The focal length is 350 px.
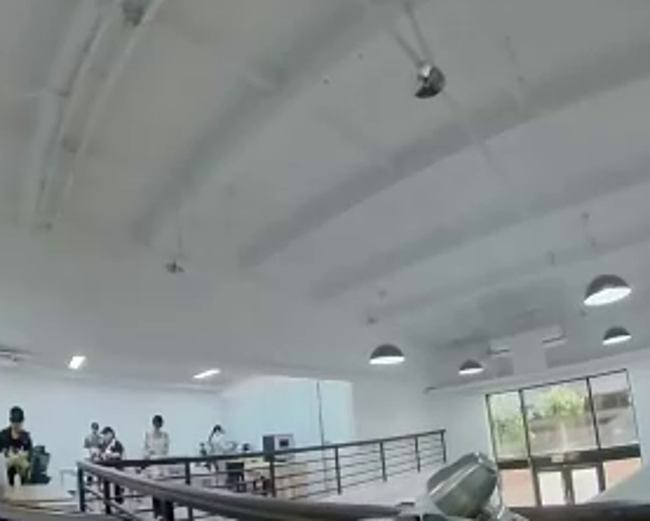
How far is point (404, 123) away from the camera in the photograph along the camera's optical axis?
3047mm

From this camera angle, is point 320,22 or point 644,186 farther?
point 644,186

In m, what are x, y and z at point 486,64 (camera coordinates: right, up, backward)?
(1.108, 1.540, -2.448)

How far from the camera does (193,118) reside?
3020 mm

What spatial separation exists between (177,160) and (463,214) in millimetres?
3016

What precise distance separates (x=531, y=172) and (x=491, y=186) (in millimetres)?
449

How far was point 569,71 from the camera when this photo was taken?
2311 mm

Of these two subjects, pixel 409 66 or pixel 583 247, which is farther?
pixel 583 247

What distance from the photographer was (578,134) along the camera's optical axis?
2765 mm

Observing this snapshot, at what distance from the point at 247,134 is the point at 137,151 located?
1.017 meters

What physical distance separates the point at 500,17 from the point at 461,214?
7.457 feet

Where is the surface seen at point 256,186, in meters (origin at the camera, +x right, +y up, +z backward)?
(-0.692, 0.747, -3.806)

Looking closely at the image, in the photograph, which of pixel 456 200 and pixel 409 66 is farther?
pixel 456 200

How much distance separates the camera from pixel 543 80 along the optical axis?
2445 mm

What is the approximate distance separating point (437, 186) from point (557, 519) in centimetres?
362.3

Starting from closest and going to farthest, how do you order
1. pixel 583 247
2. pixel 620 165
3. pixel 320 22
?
pixel 320 22, pixel 620 165, pixel 583 247

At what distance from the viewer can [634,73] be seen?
2.121m

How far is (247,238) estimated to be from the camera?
15.099 feet

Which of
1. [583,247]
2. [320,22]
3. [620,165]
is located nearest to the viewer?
[320,22]

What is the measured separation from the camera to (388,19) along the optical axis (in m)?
2.241

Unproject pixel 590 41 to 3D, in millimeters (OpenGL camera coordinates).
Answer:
(1761, 1752, -2049)

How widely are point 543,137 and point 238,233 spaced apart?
347.9 cm

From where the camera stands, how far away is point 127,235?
433.6cm
